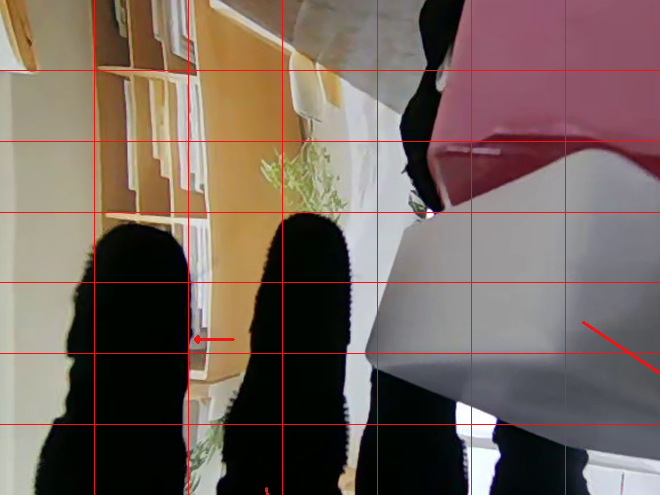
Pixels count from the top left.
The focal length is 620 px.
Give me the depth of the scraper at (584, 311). The depth is 6.6 cm.
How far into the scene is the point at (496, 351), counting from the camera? The point at (496, 351) sits about 7.2 cm away.
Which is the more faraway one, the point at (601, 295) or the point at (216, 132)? The point at (216, 132) is deeper.
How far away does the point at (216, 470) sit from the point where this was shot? Roughly 56.6 cm.
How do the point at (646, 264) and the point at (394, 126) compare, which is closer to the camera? The point at (646, 264) is closest.
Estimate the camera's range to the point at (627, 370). Around 6.6 cm.
